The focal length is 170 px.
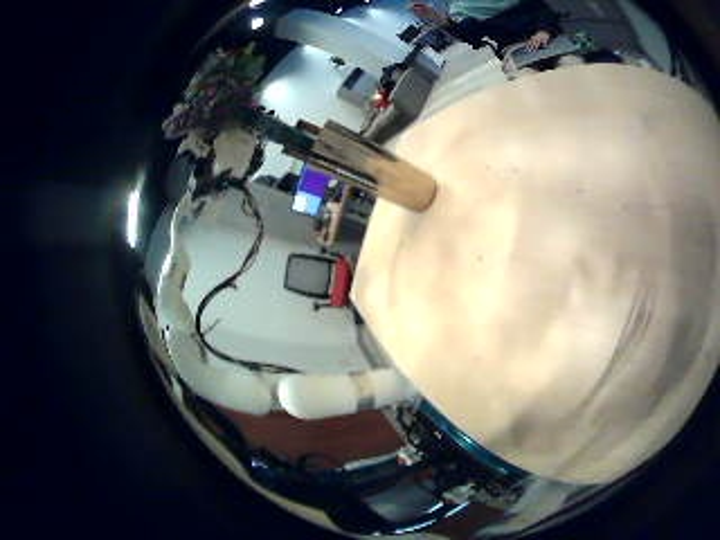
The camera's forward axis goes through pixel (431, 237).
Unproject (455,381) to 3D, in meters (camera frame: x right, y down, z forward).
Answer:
(0.040, 0.250, 0.236)

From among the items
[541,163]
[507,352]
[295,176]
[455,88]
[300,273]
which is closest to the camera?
[507,352]

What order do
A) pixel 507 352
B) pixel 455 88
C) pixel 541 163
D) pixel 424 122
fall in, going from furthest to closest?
pixel 455 88, pixel 424 122, pixel 541 163, pixel 507 352

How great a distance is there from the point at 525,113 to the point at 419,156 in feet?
1.141

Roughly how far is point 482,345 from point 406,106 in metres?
2.966

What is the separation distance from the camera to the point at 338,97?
2.936 metres

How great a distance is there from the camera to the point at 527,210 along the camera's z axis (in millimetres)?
236

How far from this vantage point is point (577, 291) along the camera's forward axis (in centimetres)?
16.0

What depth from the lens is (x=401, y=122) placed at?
2625 mm

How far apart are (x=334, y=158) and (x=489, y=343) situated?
15.81 inches

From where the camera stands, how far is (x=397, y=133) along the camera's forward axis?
284.5 centimetres

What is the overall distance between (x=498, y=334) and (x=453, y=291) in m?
0.109

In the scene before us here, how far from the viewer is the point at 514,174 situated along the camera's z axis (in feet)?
0.873

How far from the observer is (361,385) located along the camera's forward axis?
271mm

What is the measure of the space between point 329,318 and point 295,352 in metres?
0.684

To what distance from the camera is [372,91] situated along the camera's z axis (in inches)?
110.93

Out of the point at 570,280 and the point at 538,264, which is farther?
the point at 538,264

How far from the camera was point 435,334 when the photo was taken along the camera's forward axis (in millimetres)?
298

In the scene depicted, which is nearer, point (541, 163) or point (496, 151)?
point (541, 163)

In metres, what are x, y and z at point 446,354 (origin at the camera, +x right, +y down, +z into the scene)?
(0.025, 0.211, 0.267)

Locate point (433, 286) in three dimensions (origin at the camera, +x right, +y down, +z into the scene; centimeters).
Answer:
(0.1, 10.0, 33.6)

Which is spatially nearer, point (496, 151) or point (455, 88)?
point (496, 151)

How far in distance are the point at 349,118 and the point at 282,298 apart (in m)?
4.016
